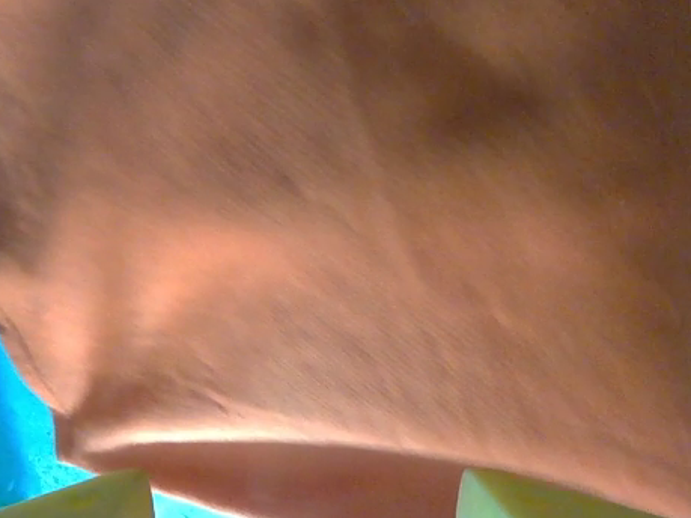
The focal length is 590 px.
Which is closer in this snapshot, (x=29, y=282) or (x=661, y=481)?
(x=661, y=481)

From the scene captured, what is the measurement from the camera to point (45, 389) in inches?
9.90

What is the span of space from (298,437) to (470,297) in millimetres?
75

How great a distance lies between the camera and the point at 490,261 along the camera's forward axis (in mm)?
116

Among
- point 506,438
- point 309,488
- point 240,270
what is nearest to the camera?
point 506,438

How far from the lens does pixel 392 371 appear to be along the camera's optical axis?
136 mm

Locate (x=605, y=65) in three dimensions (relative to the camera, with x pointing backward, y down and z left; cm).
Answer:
(-9.5, -3.0, -4.0)

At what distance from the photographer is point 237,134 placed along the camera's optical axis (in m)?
0.14

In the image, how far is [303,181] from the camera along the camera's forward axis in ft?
0.43

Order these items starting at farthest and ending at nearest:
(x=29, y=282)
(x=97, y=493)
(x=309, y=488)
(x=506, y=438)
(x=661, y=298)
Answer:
(x=29, y=282)
(x=309, y=488)
(x=506, y=438)
(x=661, y=298)
(x=97, y=493)

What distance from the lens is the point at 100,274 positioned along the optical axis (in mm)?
182

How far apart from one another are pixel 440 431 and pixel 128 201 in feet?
0.33

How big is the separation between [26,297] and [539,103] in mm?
193

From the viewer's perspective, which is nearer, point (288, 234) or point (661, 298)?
point (661, 298)

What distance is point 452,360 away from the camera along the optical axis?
127 mm

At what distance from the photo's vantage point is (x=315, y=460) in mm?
173

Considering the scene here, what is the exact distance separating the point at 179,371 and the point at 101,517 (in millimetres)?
112

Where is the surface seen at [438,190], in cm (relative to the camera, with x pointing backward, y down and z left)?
(-11.6, -1.3, -1.8)

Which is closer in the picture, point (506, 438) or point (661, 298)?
point (661, 298)

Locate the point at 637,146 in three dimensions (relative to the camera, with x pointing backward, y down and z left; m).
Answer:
(-0.097, -0.018, -0.046)

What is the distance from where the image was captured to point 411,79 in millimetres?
112

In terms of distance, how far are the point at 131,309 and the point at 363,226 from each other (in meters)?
0.09

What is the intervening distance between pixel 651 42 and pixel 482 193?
35 millimetres
